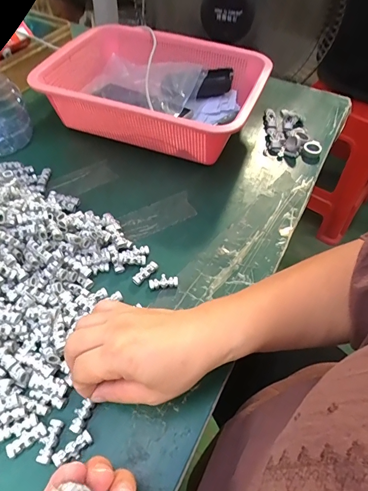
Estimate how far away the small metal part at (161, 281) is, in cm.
36.5
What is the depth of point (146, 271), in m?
0.366
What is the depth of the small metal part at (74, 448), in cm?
26.9
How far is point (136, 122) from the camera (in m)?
0.470
